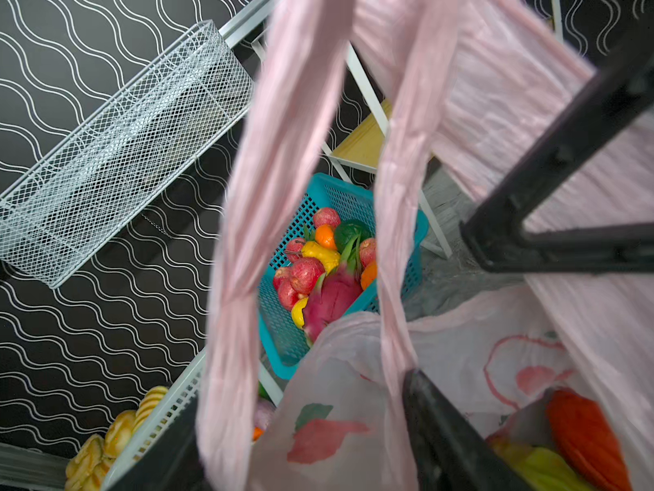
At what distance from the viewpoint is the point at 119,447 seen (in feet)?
1.710

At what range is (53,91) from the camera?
1.276ft

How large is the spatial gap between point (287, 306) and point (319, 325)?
12.7 cm

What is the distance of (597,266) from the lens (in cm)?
7.1

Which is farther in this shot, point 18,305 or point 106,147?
point 18,305

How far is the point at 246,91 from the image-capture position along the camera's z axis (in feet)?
1.249

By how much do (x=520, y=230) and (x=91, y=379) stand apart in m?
0.767

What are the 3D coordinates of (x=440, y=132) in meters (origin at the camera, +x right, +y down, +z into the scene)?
(0.031, -0.029, 0.076)

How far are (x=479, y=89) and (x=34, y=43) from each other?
1.953 ft

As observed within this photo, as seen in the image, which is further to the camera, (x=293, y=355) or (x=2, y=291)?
(x=2, y=291)

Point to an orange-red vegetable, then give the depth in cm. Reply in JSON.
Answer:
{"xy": [584, 434], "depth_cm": 20.5}

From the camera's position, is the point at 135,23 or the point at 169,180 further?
the point at 135,23

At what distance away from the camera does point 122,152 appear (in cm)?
34.4

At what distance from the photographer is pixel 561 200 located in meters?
0.075

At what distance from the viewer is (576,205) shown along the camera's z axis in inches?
2.94

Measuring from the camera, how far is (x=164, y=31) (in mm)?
421

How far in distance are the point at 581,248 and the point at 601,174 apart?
18mm

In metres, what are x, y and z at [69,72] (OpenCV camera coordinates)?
(-0.391, -0.244, 0.390)
